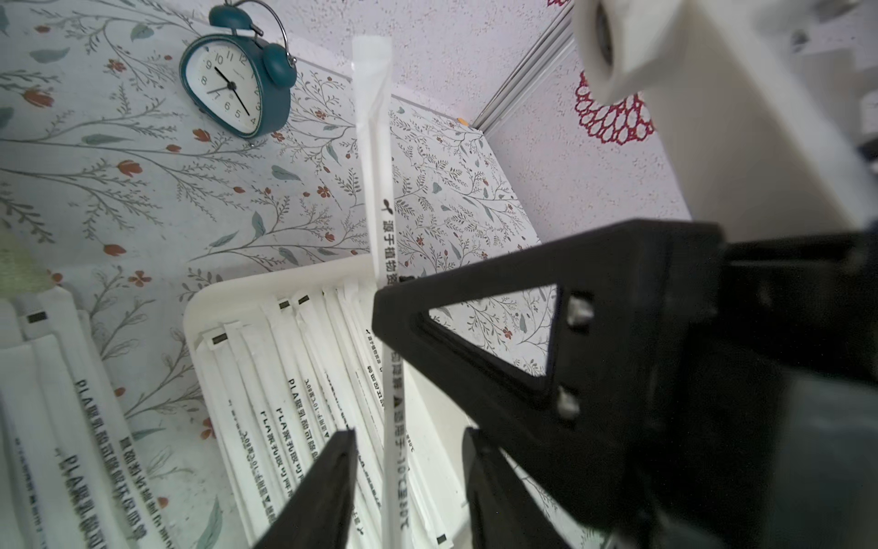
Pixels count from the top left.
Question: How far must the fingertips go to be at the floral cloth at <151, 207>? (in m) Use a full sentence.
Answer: The straight-line distance between the gripper tips and the floral cloth at <151, 207> is 0.274 m.

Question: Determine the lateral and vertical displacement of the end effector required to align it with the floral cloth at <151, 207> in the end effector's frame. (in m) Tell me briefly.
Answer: Go 0.209 m left and 0.022 m up.

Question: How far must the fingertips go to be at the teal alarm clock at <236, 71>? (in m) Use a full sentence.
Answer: The straight-line distance between the gripper tips and the teal alarm clock at <236, 71> is 0.342 m.

